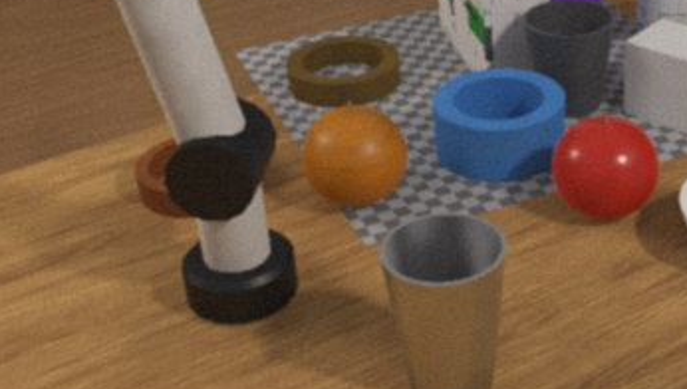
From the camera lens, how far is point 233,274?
2.885ft

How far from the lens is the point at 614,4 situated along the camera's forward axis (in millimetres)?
1285

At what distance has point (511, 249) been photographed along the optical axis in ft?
3.056

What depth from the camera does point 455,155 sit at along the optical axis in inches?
40.04

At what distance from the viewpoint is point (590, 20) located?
1098 mm

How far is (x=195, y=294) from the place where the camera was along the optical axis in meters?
0.885

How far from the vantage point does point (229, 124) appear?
2.726 feet

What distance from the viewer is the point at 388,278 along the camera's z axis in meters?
0.755
